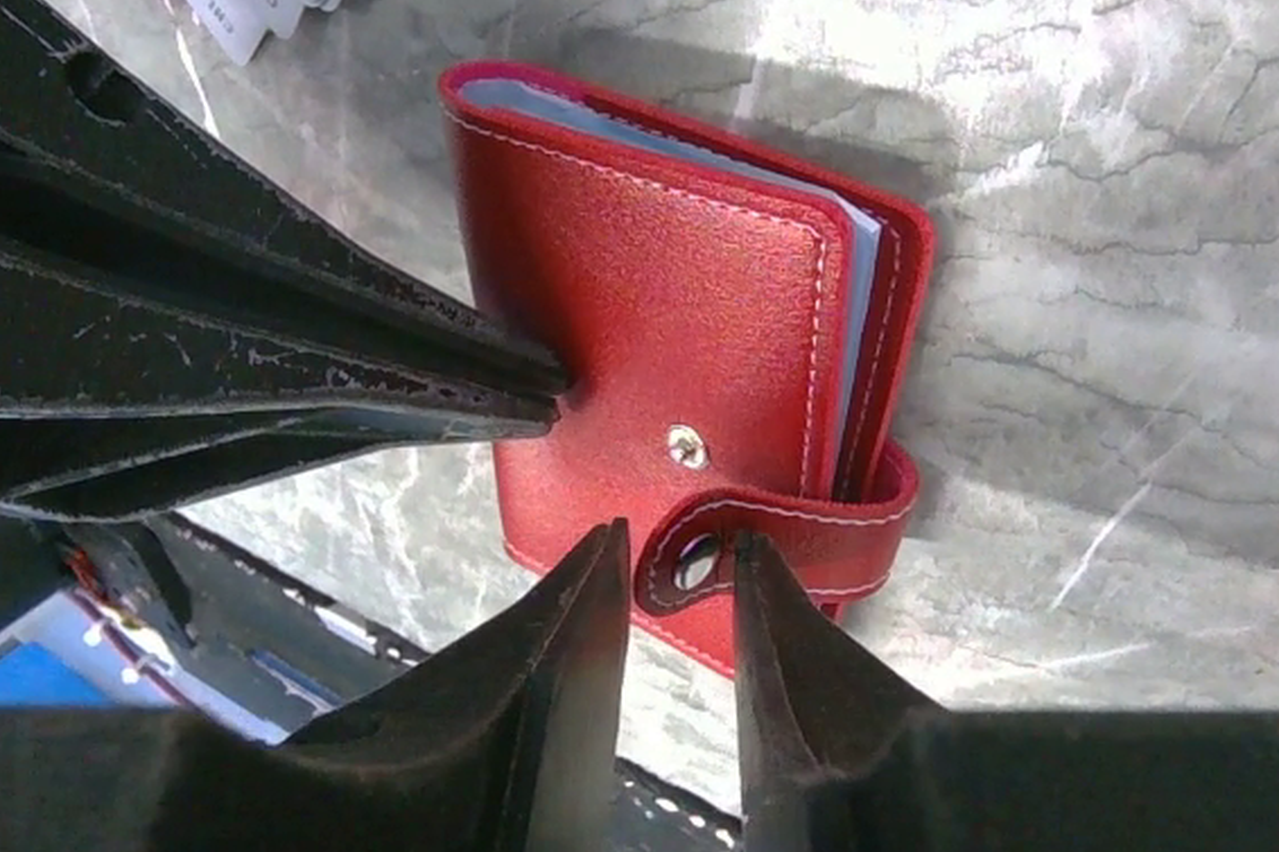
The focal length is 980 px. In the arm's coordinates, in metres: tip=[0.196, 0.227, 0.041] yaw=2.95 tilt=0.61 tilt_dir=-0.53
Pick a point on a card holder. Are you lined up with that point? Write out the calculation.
Card holder: pixel (708, 267)
Where the gripper would land if lowered vertically: (678, 543)
Offset right in the picture ≈ -0.005 m, ignoring height (the point only appears right of the landing spot because of the viewpoint)
Offset up in the picture ≈ 0.040 m
Picture right, in the arm's axes = (cos(yaw), sin(yaw)) = (cos(2.95), sin(2.95)) = (-0.982, 0.190)
Picture up, in the arm's axes = (-sin(yaw), cos(yaw)) = (-0.190, -0.982)
Move = offset right · picture right + offset up · picture up = -0.005 · (-0.982, 0.190) + 0.040 · (-0.190, -0.982) = (-0.003, -0.040) m
Goal = tip + move = (0.196, 0.227) + (-0.003, -0.040) = (0.193, 0.187) m
Distance to move = √((-0.003)² + (-0.040)²) = 0.040 m
Lined up (within 0.02 m)? 0.040 ≥ 0.02, so no
